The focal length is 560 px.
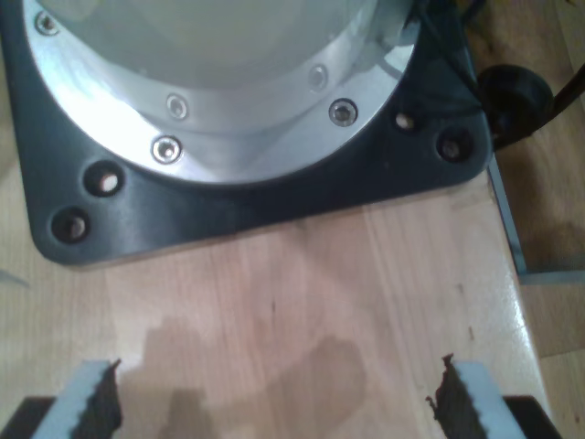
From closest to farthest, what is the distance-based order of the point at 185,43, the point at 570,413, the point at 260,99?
the point at 185,43, the point at 260,99, the point at 570,413

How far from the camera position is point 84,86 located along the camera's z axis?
0.542 feet

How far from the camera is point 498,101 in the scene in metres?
0.175

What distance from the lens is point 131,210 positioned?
0.567 ft

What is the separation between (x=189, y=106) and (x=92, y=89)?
0.035 meters

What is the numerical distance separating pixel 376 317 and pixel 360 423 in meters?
0.032

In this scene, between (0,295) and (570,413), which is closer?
(0,295)

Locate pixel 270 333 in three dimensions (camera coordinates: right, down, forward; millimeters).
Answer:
(-7, 34, 174)

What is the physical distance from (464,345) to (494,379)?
14 millimetres

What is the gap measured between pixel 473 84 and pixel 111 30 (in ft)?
0.356

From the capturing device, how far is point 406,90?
0.178 m

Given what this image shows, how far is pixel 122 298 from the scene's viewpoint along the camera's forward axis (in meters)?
0.175

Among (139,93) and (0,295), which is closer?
(139,93)

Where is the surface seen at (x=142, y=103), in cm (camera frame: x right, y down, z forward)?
(-4.3, -3.4, 15.8)

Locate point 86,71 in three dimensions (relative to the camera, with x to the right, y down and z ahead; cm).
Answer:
(-6.1, -4.5, 16.5)

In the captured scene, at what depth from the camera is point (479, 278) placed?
0.579ft

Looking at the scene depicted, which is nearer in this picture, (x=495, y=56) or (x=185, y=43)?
(x=185, y=43)

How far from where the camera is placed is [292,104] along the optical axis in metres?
0.159

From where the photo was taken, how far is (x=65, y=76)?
6.53 inches

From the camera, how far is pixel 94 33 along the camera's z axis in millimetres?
119

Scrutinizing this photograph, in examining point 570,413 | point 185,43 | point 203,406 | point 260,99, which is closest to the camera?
point 185,43

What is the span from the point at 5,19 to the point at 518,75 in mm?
162

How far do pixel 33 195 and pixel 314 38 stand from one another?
10.1cm
